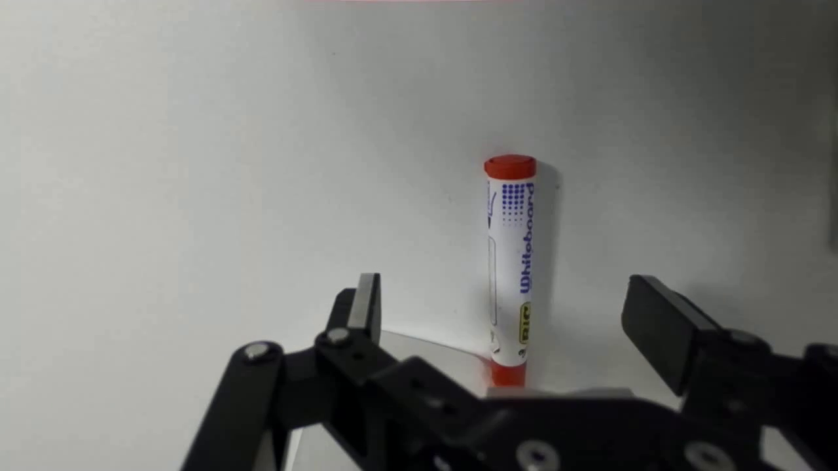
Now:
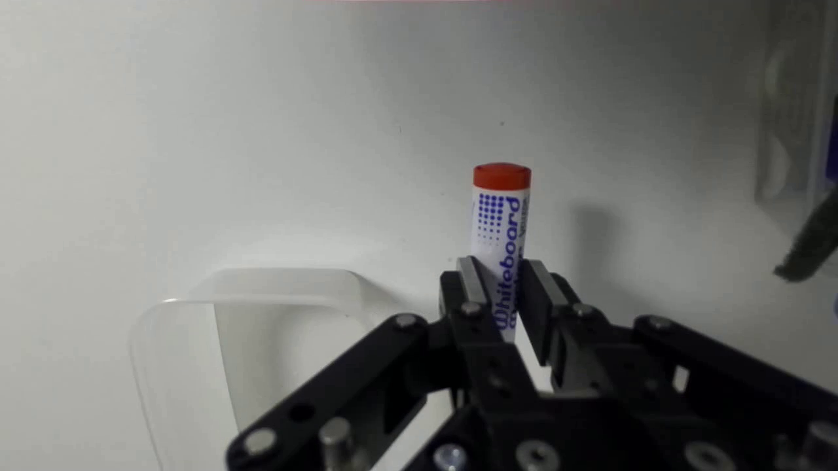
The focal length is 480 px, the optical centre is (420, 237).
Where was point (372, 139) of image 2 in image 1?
[421, 211]
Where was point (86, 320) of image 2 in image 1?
[122, 413]
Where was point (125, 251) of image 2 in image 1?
[163, 341]
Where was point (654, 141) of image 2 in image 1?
[717, 194]
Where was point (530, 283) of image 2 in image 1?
on the gripper
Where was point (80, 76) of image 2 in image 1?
[114, 169]
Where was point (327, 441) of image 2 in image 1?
on the gripper
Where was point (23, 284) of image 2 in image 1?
[57, 382]
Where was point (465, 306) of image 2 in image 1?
on the gripper
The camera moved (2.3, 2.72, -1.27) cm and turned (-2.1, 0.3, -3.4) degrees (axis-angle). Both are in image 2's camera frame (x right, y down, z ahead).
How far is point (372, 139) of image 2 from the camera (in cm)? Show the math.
Match in image 1: (421, 211)
Lens distortion: small
Without the rotation = (421, 211) rotated by (2.1, -0.3, 3.4) degrees = (421, 193)
Disparity in y = 193 - 139 = 54 px
Pixels from centre = 193 - 237 = -44 px
Depth = (focal length * move down - pixels from centre * move ahead) / disparity = (480 * 2.72 - (-44) * (-1.27)) / 54 = (1305.6 - 55.88) / 54 = 1249.72 / 54 = 23.1 cm
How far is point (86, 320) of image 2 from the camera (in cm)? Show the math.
Match in image 1: (122, 413)
Lens distortion: small
Without the rotation = (122, 413) rotated by (2.1, -0.3, 3.4) degrees = (113, 376)
Disparity in y = 376 - 320 = 56 px
Pixels from centre = 376 - 237 = 139 px
Depth = (focal length * move down - pixels from centre * move ahead) / disparity = (480 * 2.72 - 139 * (-1.27)) / 56 = (1305.6 - (-176.53)) / 56 = 1482.13 / 56 = 26.5 cm
